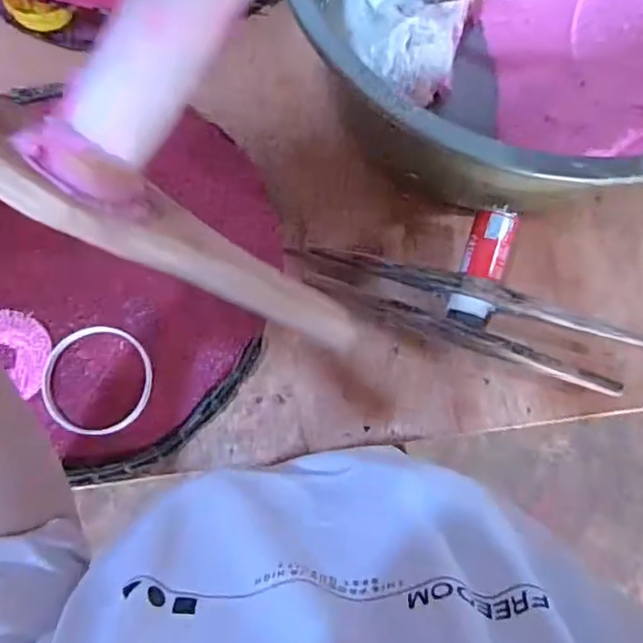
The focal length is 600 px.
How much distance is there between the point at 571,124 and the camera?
465 millimetres

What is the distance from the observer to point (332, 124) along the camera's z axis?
57.6cm

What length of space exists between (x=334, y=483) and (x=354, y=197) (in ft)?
0.984

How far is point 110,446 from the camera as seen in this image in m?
0.491

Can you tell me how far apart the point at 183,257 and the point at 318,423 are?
0.982 ft

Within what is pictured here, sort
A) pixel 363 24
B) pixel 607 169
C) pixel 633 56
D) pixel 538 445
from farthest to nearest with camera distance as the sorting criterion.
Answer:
pixel 538 445 → pixel 363 24 → pixel 633 56 → pixel 607 169

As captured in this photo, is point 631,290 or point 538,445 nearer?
point 631,290

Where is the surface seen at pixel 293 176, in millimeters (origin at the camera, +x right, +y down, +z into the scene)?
(-26, -135, 553)

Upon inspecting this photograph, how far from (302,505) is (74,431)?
0.812 feet

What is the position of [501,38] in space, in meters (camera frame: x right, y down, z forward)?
(0.176, -0.277, 0.585)

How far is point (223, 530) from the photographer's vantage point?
0.315m

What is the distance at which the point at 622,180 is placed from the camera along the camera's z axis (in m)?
0.386

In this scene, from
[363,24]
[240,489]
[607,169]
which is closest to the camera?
[240,489]

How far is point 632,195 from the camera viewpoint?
0.555 meters

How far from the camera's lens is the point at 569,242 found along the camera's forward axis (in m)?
0.552

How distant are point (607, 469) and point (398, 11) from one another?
1143mm

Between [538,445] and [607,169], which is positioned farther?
[538,445]

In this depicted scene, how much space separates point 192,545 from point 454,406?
0.277 metres

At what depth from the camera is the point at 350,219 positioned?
548 millimetres

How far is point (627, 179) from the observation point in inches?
15.14

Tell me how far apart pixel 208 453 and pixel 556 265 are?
35.3 centimetres

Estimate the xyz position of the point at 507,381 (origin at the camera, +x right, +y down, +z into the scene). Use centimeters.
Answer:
(16.1, 5.2, 51.6)

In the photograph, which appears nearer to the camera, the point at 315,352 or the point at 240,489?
the point at 240,489
